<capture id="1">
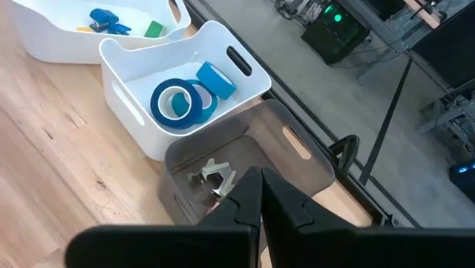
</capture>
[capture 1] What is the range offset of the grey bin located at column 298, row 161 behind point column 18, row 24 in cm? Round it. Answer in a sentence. That's about 10 centimetres.
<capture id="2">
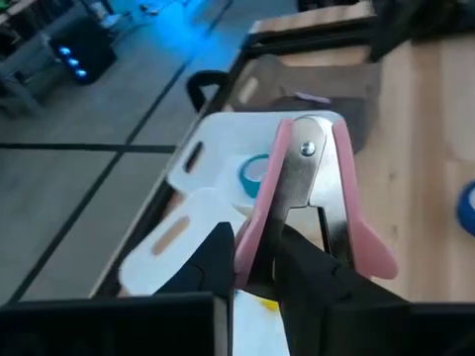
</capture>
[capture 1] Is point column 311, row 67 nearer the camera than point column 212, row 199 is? nope
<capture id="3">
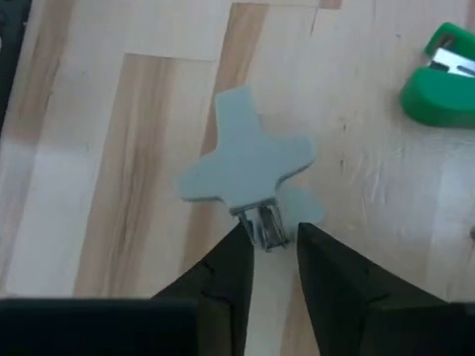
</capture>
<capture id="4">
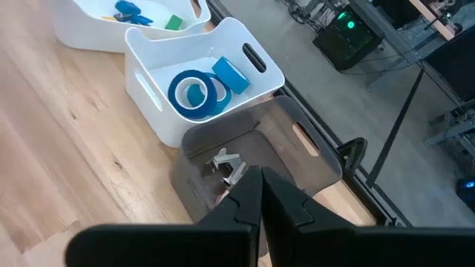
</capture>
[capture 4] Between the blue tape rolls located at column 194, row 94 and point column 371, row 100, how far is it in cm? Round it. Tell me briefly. Roughly 284 centimetres.
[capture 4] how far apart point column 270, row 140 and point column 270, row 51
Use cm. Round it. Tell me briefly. approx 198 centimetres
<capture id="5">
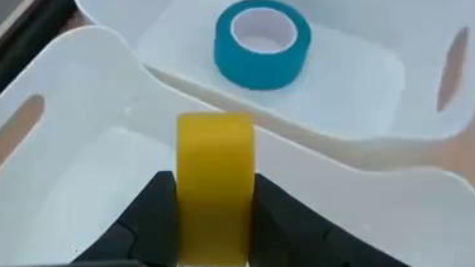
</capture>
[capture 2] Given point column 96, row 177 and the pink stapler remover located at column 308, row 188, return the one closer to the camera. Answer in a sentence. The pink stapler remover located at column 308, row 188 is nearer.
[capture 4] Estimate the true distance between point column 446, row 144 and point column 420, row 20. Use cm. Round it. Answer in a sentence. It comes to 157 centimetres.
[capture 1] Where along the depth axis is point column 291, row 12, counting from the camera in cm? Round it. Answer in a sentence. I'd say 303 centimetres.
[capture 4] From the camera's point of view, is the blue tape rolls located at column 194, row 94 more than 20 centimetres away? yep
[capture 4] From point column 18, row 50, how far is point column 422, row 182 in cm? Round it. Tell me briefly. 297 centimetres or so.
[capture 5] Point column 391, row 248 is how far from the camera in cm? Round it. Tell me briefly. Around 18 centimetres.
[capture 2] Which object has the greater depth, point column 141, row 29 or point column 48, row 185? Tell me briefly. Farther: point column 141, row 29
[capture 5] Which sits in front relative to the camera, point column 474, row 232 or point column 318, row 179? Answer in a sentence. I'd say point column 474, row 232.
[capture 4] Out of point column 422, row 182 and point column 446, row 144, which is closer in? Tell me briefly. Point column 422, row 182.
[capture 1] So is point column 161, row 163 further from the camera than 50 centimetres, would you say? nope
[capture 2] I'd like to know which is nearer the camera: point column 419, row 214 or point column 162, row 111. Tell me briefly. Closer: point column 419, row 214
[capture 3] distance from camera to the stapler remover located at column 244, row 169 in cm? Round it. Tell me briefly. Looks like 8 centimetres.
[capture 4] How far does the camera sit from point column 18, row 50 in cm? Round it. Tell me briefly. Looks like 28 centimetres.
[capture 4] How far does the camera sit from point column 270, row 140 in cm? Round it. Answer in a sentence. The depth is 40 centimetres.
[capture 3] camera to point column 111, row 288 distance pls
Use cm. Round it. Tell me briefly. About 13 centimetres from the camera.
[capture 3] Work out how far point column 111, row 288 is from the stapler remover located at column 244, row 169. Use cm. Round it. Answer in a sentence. I'd say 8 centimetres.
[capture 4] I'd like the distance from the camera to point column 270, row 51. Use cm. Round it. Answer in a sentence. I'd say 221 centimetres.
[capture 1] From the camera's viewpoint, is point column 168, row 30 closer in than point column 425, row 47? yep
